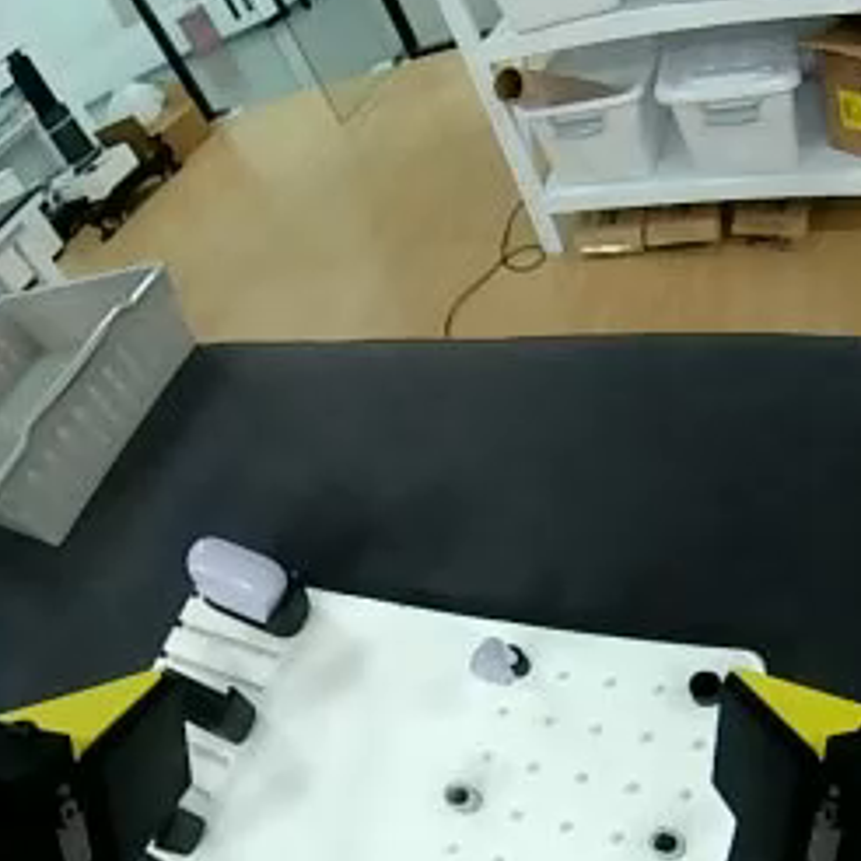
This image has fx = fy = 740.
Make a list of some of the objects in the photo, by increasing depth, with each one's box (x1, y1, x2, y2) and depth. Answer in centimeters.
1. white storage bin: [654, 35, 802, 175], 134.7 cm
2. white storage bin: [514, 46, 665, 186], 154.5 cm
3. brown cardboard box: [644, 203, 724, 248], 163.5 cm
4. brown cardboard box: [94, 91, 210, 164], 357.4 cm

